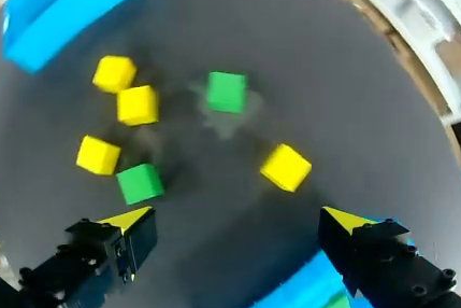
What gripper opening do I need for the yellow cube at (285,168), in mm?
Probably around 34 mm.
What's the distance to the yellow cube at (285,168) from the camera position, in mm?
Close to 190 mm.
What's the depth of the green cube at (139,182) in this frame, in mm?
About 179 mm.
